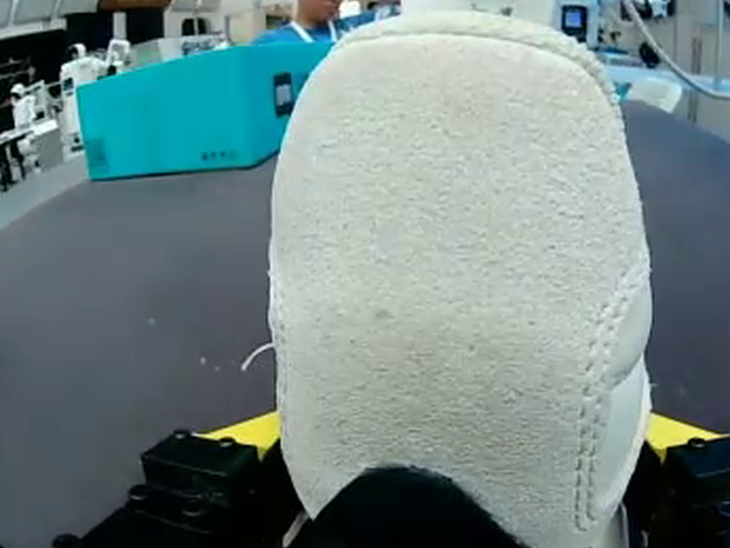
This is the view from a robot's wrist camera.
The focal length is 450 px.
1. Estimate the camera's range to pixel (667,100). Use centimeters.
From where the picture was taken, pixel (667,100) is about 134.7 cm away.
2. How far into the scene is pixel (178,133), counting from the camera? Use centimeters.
Relative to the camera, pixel (178,133) sits at a depth of 49.3 cm.
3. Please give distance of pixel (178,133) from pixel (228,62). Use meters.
Measured point to point, pixel (178,133) and pixel (228,62) are 0.114 m apart.
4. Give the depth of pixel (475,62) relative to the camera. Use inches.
The camera is separated from pixel (475,62) by 2.0 in.
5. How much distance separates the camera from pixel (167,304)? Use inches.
Pixel (167,304) appears at a camera distance of 9.5 in.
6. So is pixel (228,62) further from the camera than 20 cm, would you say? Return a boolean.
True
